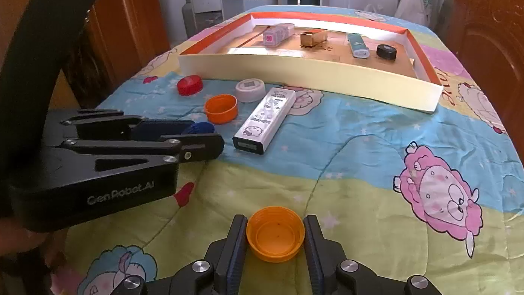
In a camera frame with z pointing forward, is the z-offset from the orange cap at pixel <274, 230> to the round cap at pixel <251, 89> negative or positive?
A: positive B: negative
A
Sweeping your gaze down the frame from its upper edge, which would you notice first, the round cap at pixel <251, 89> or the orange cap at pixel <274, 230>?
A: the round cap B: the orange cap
A
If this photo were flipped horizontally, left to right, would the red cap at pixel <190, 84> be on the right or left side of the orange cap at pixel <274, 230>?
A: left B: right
B
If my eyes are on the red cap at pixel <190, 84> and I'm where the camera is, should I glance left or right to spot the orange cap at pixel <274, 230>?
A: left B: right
B
